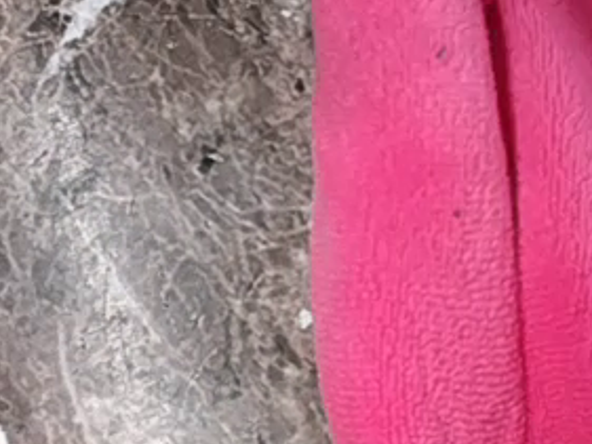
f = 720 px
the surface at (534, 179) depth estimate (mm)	104
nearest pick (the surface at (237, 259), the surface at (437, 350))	surface at (437, 350)
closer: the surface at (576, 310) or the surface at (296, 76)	surface at (576, 310)
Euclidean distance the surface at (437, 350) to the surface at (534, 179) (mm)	31
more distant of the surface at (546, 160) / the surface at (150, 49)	surface at (150, 49)
